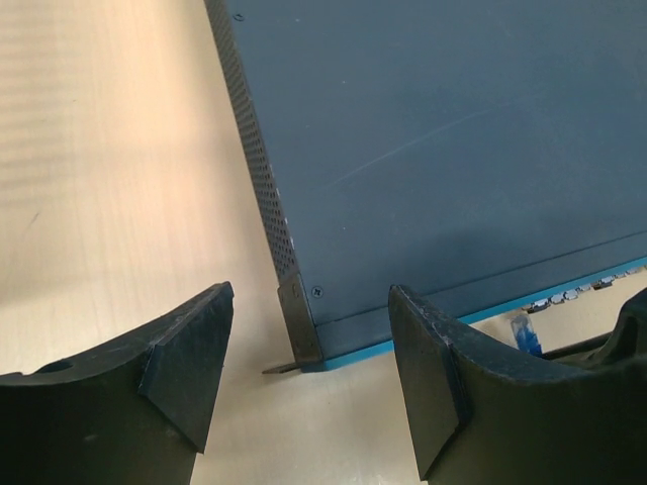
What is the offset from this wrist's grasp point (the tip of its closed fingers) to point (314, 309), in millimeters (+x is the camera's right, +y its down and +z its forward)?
(1, 11, 25)

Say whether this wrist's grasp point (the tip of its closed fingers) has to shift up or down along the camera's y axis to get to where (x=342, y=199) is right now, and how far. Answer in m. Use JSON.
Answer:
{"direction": "up", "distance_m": 0.040}

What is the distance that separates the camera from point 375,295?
185 millimetres

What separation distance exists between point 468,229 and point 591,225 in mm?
96

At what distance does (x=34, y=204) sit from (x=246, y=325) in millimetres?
118

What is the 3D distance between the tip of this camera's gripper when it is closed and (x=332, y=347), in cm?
3.5

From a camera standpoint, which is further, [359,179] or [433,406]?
[359,179]

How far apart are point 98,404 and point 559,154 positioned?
285 mm

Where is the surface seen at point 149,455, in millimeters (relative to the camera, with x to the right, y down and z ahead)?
(-37, 43, 82)

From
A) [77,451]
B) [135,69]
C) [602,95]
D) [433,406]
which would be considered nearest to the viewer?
[77,451]

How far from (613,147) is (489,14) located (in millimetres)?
129

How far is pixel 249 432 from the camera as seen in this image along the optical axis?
7.48 inches

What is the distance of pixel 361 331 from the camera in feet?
0.583

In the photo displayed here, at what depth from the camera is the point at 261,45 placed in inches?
8.23

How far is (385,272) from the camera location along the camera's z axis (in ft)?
0.627

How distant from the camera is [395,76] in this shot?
23.2 cm

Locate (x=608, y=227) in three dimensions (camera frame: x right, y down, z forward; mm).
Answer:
(181, -13, 252)

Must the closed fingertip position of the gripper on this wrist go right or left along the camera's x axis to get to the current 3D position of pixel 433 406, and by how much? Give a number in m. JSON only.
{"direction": "right", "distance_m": 0.031}

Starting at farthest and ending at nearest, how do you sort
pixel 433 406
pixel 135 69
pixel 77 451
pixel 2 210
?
1. pixel 135 69
2. pixel 2 210
3. pixel 433 406
4. pixel 77 451

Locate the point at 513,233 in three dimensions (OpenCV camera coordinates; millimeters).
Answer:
(106, -8, 225)

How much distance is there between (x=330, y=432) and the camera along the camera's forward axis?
202 millimetres

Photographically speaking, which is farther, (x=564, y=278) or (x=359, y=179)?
(x=564, y=278)

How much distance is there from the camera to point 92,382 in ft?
0.206

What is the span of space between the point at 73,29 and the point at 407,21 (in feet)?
0.651

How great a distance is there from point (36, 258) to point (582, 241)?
0.980 ft

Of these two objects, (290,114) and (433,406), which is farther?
(290,114)

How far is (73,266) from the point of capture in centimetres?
18.7
